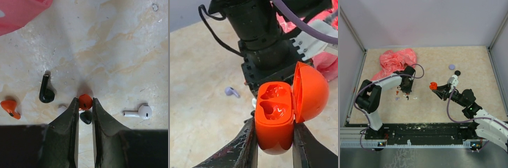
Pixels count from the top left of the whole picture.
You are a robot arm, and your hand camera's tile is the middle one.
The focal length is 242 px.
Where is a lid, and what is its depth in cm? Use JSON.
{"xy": [311, 93], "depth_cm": 11.7}
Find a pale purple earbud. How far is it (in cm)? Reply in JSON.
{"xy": [231, 91], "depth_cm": 46.9}
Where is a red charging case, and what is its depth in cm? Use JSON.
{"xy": [274, 111], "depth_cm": 13.1}
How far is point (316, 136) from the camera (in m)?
0.39
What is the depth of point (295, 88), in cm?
13.6
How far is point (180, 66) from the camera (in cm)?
54.8
